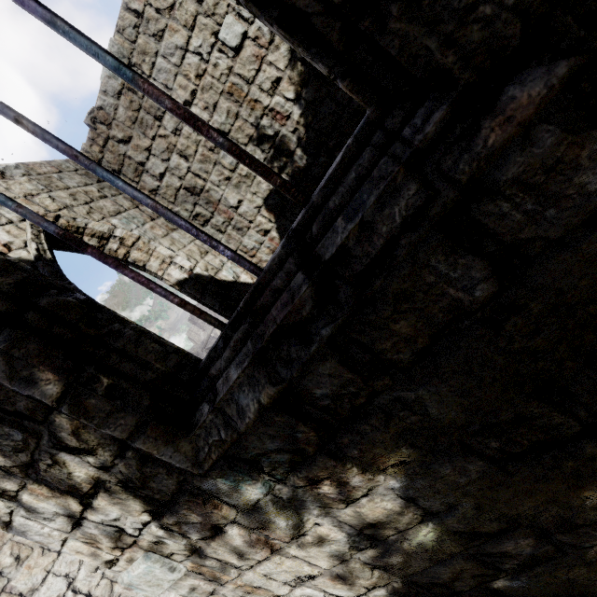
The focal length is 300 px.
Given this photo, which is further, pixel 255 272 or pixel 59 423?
pixel 59 423

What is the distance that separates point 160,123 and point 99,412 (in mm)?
6225

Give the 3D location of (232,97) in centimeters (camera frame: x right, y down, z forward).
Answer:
(-123, -375, 557)

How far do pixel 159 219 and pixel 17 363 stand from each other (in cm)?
551

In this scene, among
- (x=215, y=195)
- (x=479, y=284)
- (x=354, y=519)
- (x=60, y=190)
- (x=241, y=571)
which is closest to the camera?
(x=479, y=284)

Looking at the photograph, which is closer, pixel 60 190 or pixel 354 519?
pixel 354 519

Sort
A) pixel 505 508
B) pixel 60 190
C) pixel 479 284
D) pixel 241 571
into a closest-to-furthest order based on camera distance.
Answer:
pixel 479 284 < pixel 505 508 < pixel 241 571 < pixel 60 190

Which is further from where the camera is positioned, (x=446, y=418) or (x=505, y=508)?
(x=505, y=508)

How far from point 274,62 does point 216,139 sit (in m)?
5.53

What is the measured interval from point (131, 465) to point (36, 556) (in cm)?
700

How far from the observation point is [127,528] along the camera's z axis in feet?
6.88

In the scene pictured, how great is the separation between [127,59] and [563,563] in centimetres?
842

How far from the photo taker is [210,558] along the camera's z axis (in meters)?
2.20

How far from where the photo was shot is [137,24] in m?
5.20

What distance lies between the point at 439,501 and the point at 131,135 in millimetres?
7494

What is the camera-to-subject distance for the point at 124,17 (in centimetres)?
517

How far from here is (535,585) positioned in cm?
192

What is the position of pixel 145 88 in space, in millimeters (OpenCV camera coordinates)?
(-521, -714, 1014)

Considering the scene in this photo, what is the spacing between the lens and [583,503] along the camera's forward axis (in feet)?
4.91

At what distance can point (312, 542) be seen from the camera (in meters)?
1.95

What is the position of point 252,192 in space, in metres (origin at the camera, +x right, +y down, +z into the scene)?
(-0.98, -2.25, 6.35)

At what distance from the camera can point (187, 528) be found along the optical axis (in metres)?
2.02

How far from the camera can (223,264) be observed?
6.41m
